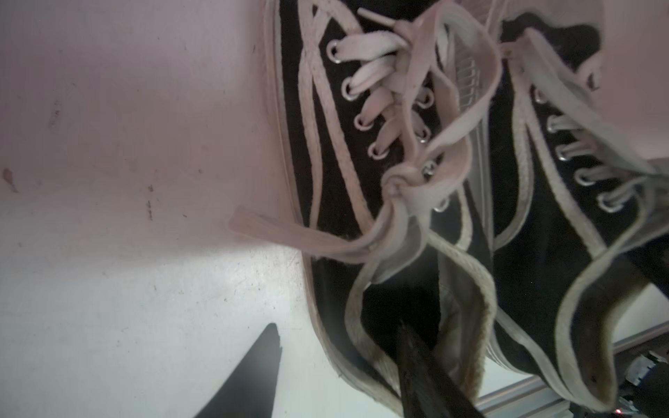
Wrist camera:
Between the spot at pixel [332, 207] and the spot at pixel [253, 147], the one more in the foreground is the spot at pixel [332, 207].
